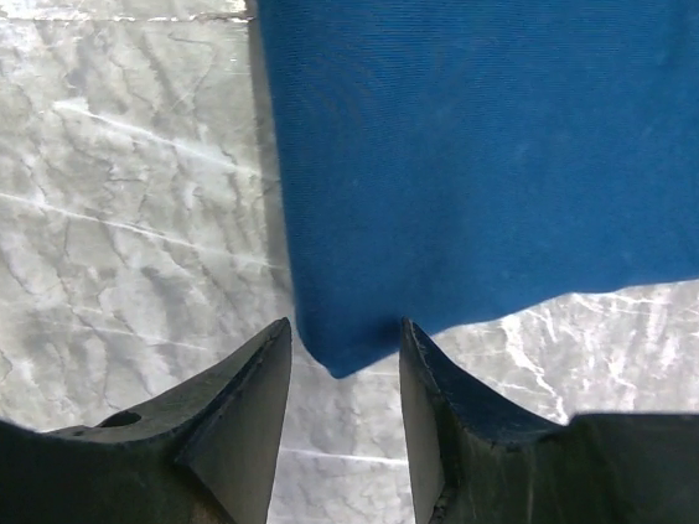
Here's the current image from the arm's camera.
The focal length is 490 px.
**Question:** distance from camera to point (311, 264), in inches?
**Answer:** 6.5in.

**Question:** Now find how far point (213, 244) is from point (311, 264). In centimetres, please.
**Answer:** 3.2cm.

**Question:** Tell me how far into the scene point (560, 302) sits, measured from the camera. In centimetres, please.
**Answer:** 21.2cm.

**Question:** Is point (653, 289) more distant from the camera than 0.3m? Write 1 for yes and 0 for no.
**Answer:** 0

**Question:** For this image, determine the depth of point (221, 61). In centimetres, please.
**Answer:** 14.1cm.

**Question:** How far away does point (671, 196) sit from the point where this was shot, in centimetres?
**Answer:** 19.1cm.

